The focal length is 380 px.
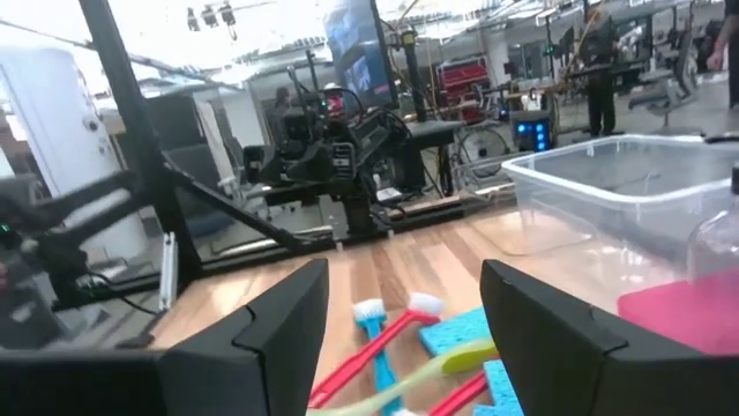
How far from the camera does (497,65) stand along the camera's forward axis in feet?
15.552

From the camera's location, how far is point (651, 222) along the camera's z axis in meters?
0.296

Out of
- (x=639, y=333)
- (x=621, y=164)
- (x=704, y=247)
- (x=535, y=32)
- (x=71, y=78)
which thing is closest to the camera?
(x=639, y=333)

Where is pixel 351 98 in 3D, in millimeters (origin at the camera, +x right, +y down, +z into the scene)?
(-39, -240, 810)

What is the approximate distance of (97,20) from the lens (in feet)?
1.985

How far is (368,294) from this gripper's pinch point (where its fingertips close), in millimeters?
452

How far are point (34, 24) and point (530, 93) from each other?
17.258ft

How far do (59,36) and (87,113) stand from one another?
84.5 centimetres

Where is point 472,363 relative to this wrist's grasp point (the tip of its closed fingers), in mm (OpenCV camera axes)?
(85, 124, 234)

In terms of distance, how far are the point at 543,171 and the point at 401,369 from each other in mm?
337

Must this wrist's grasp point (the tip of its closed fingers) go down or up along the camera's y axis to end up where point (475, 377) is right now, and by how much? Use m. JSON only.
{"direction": "down", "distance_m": 0.127}

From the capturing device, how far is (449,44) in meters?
4.638

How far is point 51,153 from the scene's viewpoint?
328.9 cm

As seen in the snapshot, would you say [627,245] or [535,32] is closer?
[627,245]

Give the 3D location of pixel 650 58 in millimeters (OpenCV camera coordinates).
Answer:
(3329, -1782, 4355)

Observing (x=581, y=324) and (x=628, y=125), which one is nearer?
(x=581, y=324)

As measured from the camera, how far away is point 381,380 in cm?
35.8

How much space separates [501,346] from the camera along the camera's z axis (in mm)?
92

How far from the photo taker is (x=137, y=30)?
413.2cm

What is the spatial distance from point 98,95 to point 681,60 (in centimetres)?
649.6

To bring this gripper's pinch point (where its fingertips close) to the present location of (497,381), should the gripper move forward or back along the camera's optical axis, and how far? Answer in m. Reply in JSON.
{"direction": "forward", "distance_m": 0.185}

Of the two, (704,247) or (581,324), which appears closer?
(581,324)

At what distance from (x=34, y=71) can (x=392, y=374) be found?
438.5cm

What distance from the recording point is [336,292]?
0.571m

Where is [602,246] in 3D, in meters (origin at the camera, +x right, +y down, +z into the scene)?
(0.231, 0.037, 0.367)

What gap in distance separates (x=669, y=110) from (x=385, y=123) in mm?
4706

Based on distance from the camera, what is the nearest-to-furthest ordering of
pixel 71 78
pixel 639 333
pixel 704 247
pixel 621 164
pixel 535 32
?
pixel 639 333, pixel 704 247, pixel 621 164, pixel 71 78, pixel 535 32
